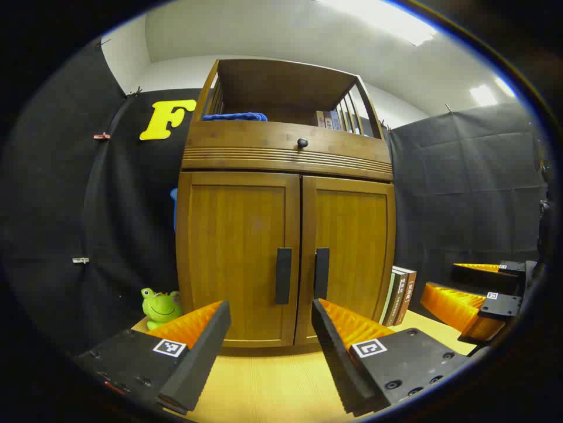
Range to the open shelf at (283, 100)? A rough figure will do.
about 31 inches
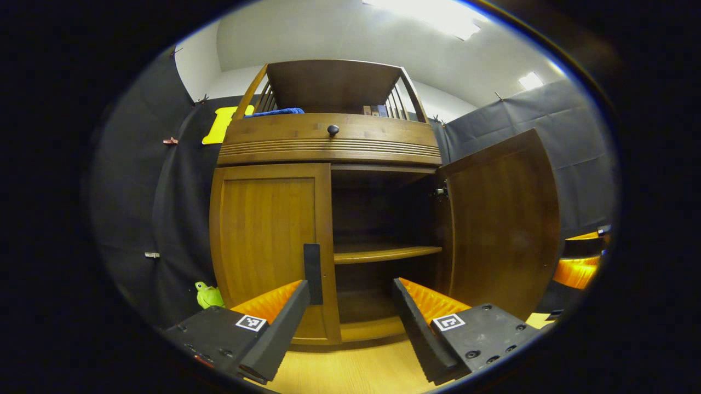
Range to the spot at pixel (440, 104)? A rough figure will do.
about 63 inches
